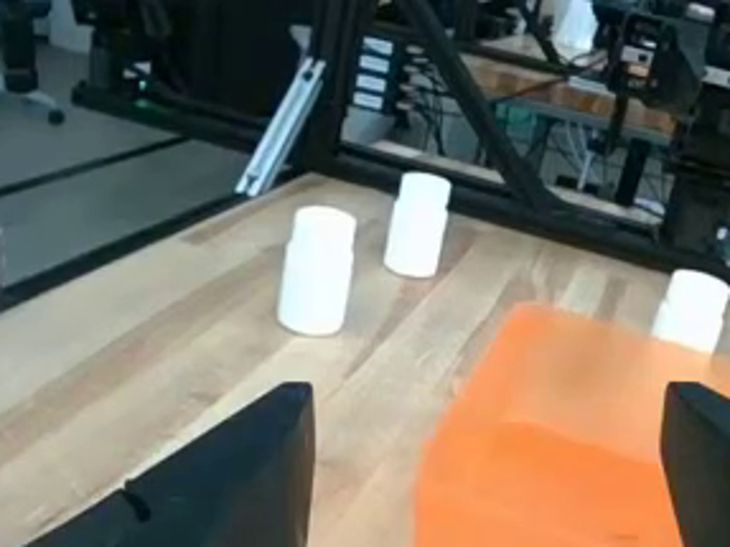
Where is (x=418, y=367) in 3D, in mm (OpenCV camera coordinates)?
(33, 56, 491)

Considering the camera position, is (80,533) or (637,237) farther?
(637,237)

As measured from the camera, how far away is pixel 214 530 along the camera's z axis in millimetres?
71

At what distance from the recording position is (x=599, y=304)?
631 mm

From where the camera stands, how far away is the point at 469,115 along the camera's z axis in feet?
2.500

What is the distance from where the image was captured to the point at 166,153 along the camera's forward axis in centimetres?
87.2

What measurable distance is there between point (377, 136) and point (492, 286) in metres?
0.338

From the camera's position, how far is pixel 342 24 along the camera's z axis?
78.3cm

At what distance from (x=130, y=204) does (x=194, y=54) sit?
283 millimetres

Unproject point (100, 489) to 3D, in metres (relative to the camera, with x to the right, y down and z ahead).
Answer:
(-0.110, 0.091, 0.352)

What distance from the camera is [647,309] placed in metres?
0.635

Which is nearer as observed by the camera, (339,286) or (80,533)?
(80,533)

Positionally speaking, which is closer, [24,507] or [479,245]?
[24,507]

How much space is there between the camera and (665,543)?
1.213ft

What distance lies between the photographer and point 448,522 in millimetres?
278

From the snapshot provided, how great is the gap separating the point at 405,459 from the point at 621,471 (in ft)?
0.381

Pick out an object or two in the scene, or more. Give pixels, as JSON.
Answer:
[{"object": "tray", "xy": [576, 505]}]

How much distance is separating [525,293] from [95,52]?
53.6 centimetres
